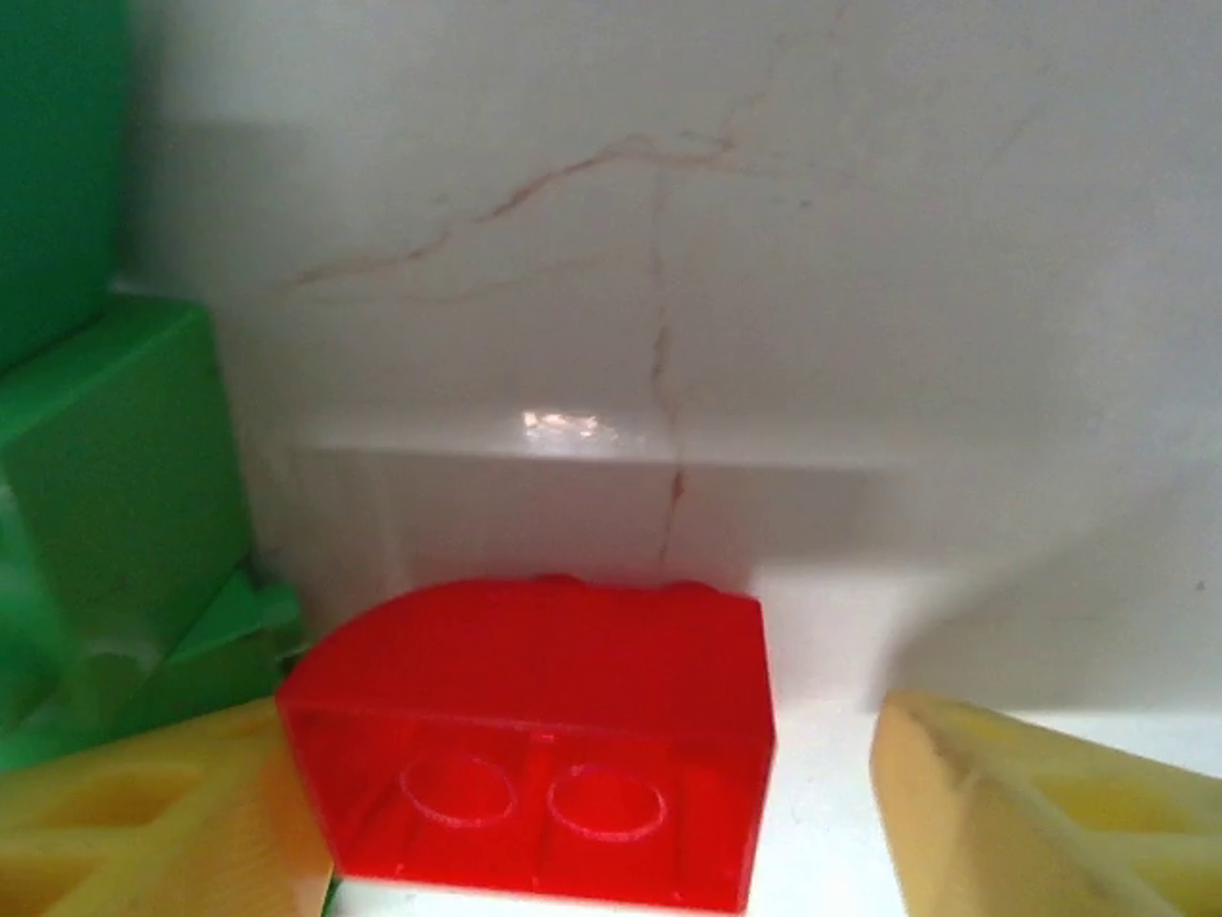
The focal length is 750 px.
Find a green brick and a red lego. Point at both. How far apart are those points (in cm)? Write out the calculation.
Green brick: at (125, 530), depth ≈ 6.7 cm
Red lego: at (566, 730), depth ≈ 6.8 cm
Gap across the image ≈ 4.4 cm
Depth gap = 6.8 - 6.7 = 0.1 cm
Distance = sqrt(gap across the image^2 + depth gap^2) = sqrt(4.4^2 + 0.1^2) = 4.4 cm
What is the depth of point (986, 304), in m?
0.07
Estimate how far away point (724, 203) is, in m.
0.07
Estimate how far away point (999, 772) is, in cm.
7.0
